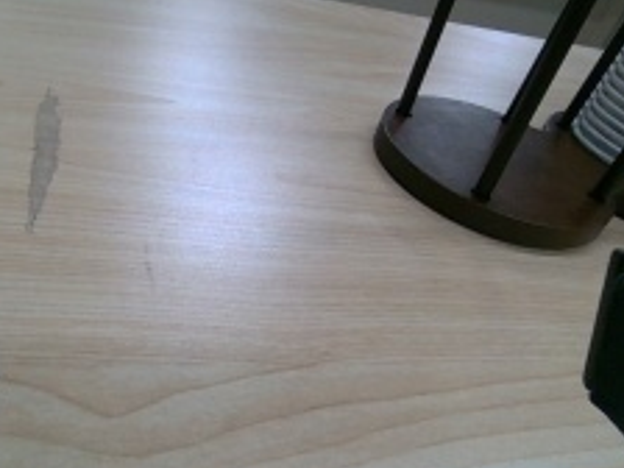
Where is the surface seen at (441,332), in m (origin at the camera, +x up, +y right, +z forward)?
(-0.031, 0.040, 0.197)

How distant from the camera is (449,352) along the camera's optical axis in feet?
0.626

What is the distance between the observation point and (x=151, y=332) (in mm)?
159

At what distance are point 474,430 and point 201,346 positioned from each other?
0.077 m

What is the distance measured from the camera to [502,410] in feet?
0.584

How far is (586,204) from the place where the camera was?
0.278 metres

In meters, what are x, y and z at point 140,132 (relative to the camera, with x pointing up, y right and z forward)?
(0.041, -0.069, 0.236)

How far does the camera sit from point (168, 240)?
19.0cm

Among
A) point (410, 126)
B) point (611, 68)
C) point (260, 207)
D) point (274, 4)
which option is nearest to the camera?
point (260, 207)

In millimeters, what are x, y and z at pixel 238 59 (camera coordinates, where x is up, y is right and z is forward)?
(93, -40, 324)

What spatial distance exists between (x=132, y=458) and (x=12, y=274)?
65 mm

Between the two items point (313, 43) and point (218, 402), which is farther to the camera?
point (313, 43)

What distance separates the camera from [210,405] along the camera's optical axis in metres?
0.147

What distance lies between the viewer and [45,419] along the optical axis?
0.129 metres

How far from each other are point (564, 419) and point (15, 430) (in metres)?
0.150

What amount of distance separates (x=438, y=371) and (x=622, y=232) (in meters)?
0.155

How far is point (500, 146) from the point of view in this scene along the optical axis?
0.814ft

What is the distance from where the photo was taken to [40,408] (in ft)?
0.427

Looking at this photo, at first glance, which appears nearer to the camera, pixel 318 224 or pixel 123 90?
pixel 318 224

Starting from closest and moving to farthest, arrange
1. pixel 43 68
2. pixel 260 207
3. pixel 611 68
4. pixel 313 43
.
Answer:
pixel 260 207 < pixel 43 68 < pixel 611 68 < pixel 313 43

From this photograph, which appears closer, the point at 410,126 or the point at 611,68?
the point at 410,126

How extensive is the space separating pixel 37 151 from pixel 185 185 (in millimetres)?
54

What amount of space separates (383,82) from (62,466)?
0.287 metres
